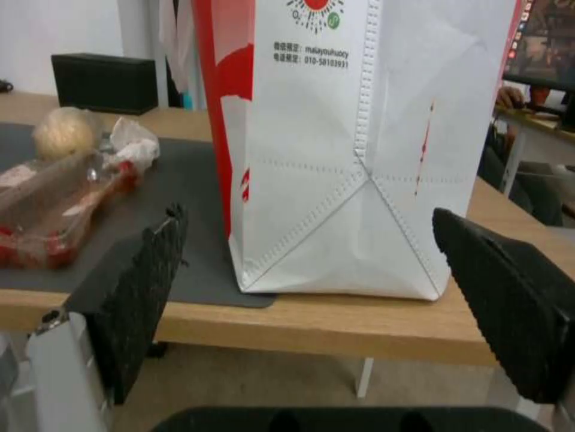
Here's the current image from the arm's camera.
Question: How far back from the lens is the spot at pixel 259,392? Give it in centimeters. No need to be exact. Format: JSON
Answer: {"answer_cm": 111}

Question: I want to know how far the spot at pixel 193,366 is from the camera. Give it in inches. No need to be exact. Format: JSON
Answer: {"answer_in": 45}

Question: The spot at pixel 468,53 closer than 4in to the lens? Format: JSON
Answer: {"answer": false}

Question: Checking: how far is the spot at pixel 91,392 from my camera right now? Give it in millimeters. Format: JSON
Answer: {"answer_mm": 68}

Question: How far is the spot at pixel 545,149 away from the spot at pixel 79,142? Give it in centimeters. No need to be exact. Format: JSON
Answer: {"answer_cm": 150}

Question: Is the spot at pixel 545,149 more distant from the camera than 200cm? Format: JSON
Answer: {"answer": false}

